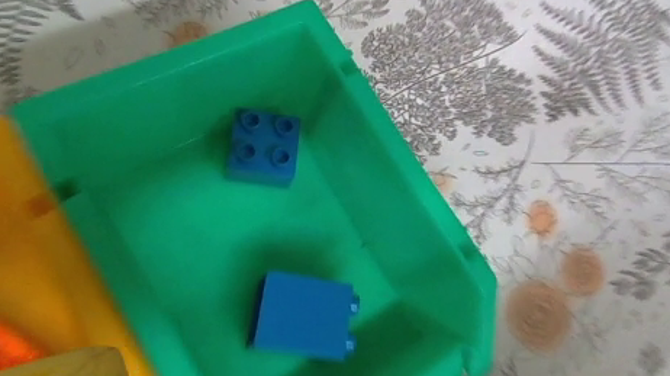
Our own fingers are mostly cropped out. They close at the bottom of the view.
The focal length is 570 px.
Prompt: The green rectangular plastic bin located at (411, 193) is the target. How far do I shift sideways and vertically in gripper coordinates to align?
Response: right by 0.4 centimeters, down by 3.9 centimeters

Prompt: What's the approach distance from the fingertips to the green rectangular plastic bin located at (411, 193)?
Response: 13.0 centimeters

